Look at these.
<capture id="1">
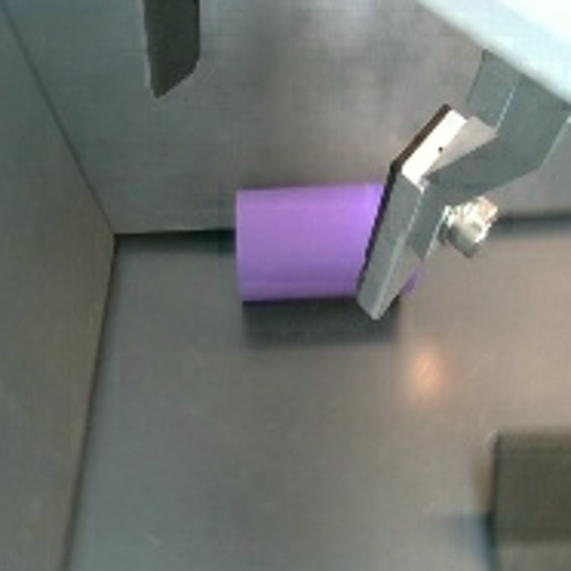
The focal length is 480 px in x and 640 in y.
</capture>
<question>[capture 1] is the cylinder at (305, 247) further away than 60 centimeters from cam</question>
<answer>No.</answer>
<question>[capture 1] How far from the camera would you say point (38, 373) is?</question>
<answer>23.9 centimeters.</answer>
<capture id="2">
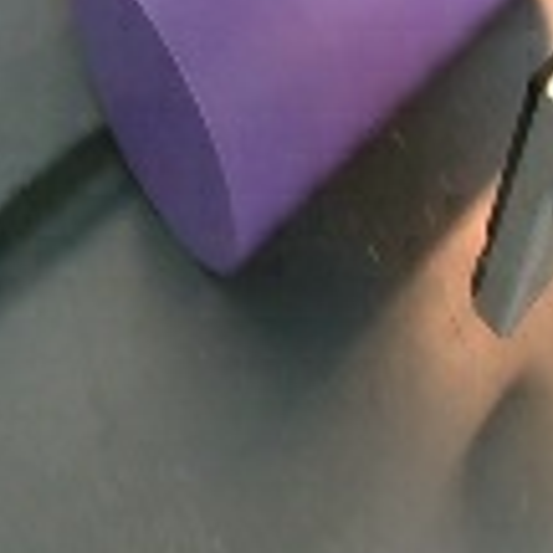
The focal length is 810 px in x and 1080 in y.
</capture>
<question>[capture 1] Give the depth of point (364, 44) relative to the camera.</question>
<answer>30.2 centimeters.</answer>
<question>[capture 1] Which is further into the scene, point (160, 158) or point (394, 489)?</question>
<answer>Point (160, 158).</answer>
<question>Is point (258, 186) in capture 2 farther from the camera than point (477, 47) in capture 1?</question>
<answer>No.</answer>
